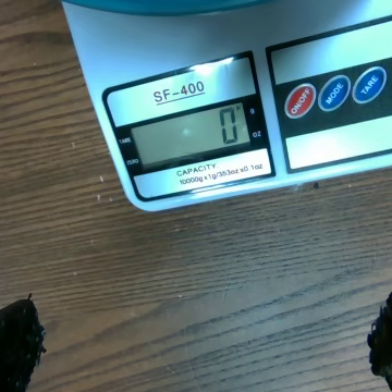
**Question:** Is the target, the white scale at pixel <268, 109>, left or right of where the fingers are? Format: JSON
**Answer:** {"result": "right"}

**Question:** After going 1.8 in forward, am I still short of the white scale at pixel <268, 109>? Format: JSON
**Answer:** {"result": true}

